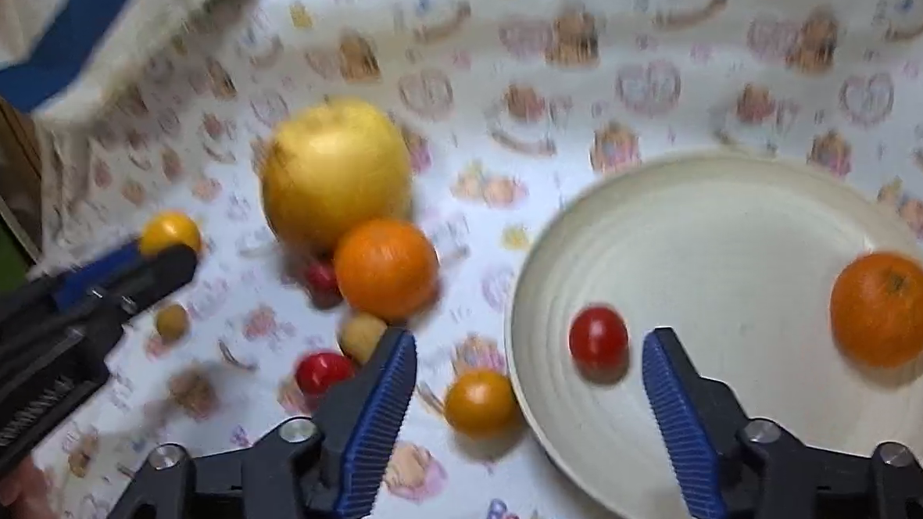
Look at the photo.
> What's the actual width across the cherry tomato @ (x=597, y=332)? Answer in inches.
0.9 inches
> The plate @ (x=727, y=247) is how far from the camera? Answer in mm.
220 millimeters
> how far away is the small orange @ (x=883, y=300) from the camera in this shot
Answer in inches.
5.7 inches
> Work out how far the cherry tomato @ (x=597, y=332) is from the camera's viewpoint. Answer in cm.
17.8 centimeters
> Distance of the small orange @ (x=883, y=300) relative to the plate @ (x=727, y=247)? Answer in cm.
8.6 centimeters
